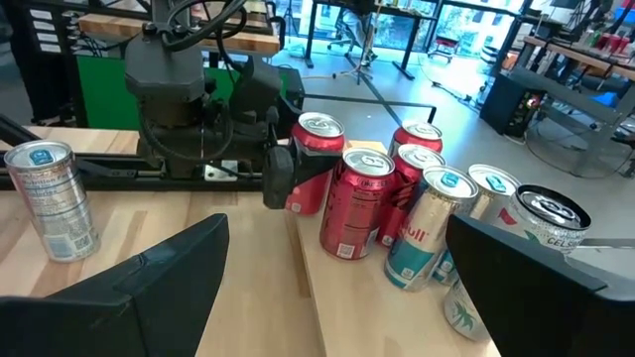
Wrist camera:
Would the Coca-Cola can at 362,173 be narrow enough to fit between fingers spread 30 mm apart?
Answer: No.
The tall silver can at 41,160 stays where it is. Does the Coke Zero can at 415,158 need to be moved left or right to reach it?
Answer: Left.
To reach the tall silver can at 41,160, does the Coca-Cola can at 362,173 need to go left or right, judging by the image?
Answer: Left.
